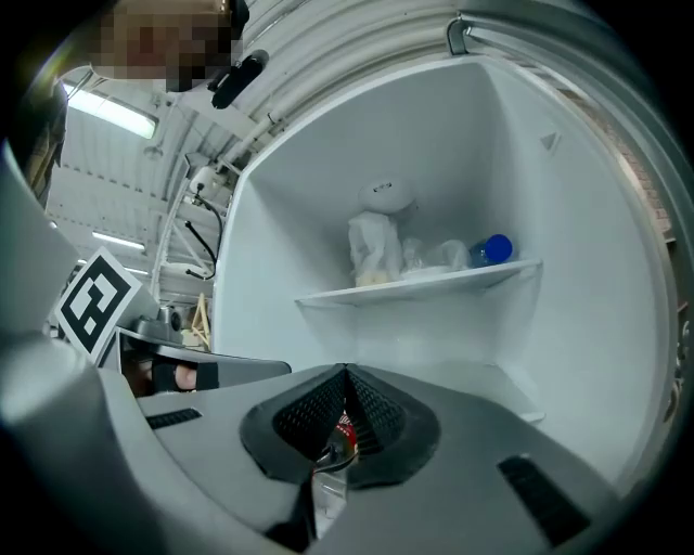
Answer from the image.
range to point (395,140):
8 in
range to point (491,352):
12 in
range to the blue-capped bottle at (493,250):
8 in
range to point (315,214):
15 in
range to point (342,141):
8 in
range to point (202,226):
37 in
